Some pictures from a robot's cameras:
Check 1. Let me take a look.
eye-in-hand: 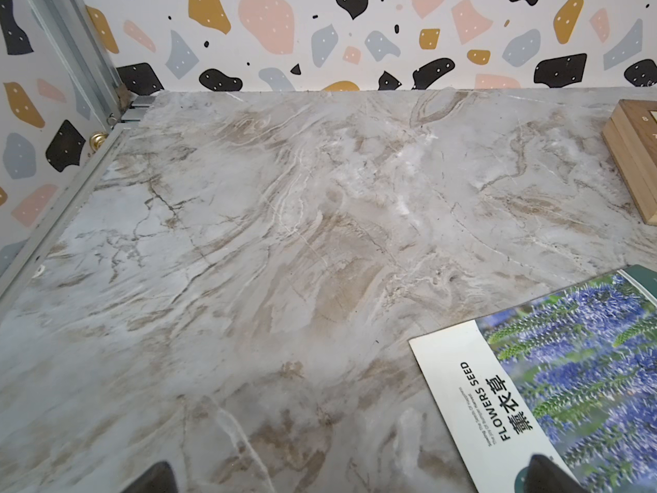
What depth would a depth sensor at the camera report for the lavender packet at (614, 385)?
Approximately 169 mm.
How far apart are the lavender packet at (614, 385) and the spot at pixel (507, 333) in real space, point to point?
Approximately 57 mm.
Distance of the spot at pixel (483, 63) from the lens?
Approximately 410 mm.
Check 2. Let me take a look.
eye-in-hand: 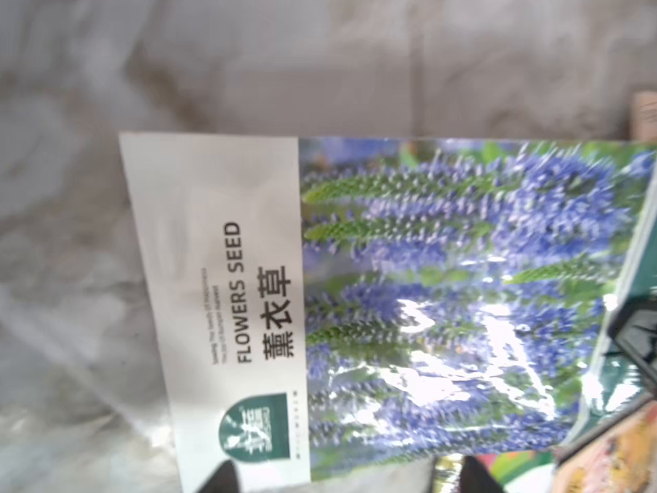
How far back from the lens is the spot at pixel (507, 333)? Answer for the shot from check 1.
Approximately 195 mm.
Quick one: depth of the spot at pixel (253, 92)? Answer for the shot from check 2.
Approximately 103 mm.
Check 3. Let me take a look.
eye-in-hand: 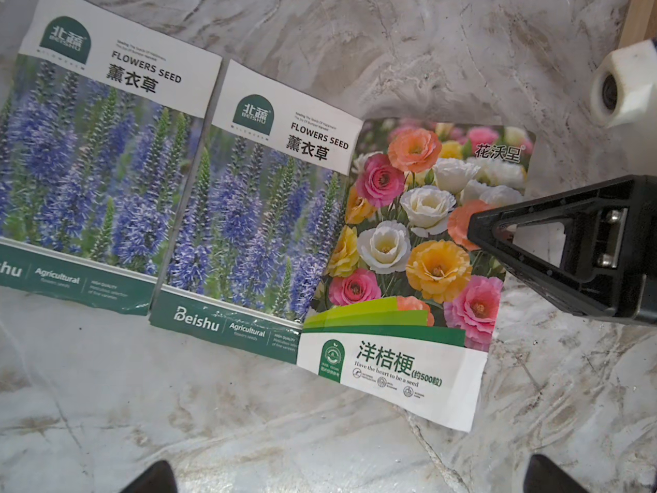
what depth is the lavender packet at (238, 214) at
Approximately 243 mm.
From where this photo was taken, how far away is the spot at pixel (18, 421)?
Approximately 211 mm.
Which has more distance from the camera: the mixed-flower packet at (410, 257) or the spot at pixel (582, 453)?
The spot at pixel (582, 453).
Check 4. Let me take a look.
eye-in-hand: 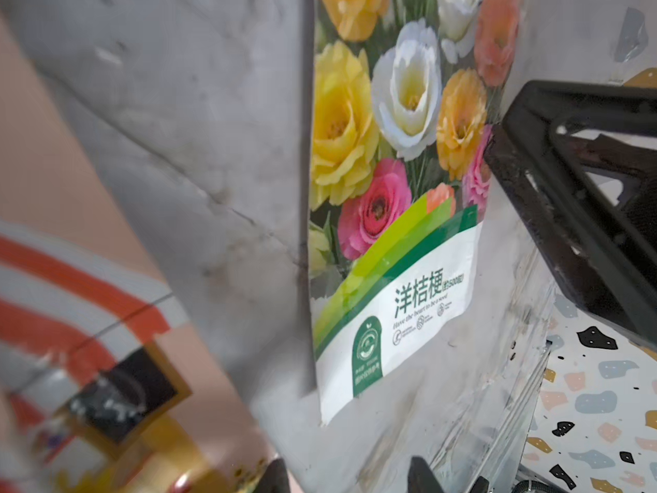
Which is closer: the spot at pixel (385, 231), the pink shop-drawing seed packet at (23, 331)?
The pink shop-drawing seed packet at (23, 331).
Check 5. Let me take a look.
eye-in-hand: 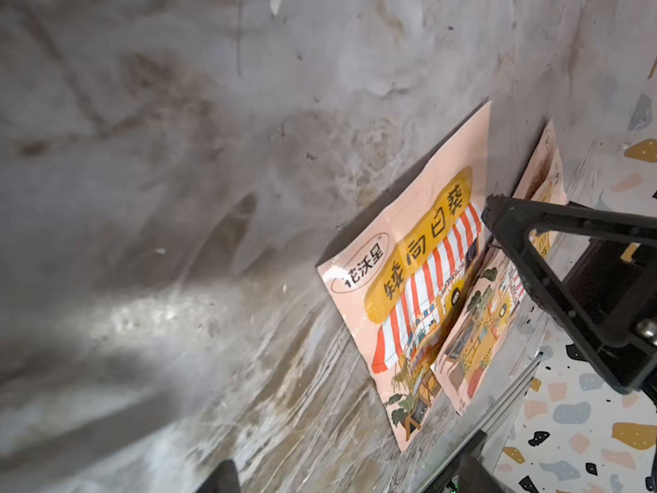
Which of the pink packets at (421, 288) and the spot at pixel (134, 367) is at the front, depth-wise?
The spot at pixel (134, 367).
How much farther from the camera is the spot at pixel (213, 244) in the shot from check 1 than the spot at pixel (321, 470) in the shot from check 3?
35 mm.
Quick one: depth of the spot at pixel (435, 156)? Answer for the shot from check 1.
Approximately 318 mm.
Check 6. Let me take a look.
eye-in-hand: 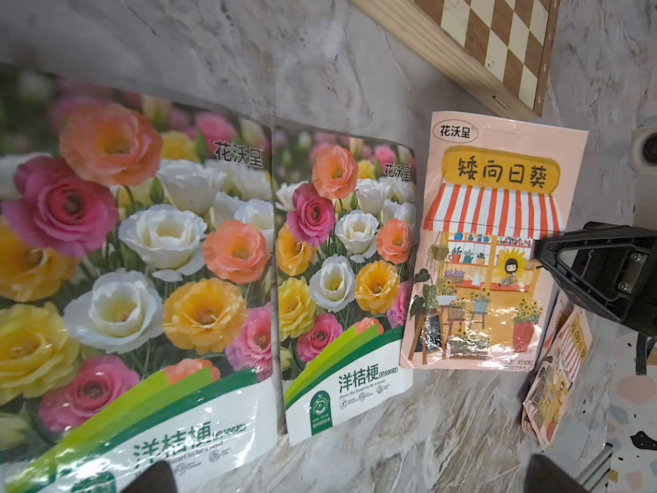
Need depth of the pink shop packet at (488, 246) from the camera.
Approximately 247 mm.
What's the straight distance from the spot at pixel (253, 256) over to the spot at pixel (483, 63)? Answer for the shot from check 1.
Approximately 347 mm.
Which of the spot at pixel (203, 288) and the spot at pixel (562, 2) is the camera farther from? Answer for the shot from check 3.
The spot at pixel (562, 2).
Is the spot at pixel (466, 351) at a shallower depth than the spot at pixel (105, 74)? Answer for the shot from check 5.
Nope.
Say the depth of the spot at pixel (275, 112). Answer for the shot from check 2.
Approximately 105 mm.
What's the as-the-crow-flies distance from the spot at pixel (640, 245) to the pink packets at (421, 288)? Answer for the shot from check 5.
Approximately 91 mm.
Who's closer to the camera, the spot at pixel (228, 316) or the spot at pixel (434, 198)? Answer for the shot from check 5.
The spot at pixel (228, 316).
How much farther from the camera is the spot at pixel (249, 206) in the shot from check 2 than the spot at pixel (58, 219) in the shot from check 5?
33 mm.
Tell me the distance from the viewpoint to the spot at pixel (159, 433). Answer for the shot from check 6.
Approximately 165 mm.
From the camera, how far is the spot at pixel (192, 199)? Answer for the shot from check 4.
Approximately 68 mm.
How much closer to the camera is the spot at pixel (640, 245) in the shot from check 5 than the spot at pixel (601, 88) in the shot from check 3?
72 mm.
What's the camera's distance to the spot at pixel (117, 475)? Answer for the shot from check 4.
Approximately 69 mm.
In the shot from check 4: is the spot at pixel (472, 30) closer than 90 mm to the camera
Nope.
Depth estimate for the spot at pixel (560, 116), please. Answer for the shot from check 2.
Approximately 153 mm.
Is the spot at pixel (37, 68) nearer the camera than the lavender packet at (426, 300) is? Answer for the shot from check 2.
Yep.
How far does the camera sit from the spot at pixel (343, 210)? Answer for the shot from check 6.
Approximately 224 mm.
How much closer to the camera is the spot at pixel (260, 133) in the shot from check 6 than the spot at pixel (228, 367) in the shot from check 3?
39 mm.
